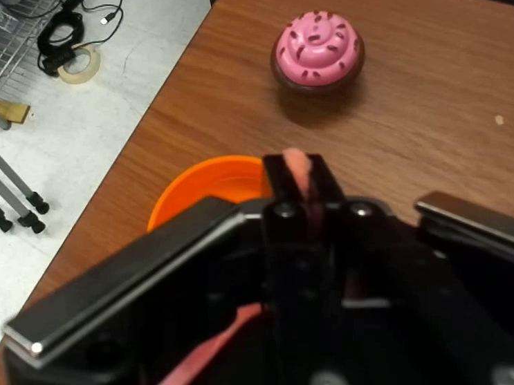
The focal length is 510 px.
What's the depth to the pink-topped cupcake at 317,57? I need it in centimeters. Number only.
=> 26.1
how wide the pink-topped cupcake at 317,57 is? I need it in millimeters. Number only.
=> 47
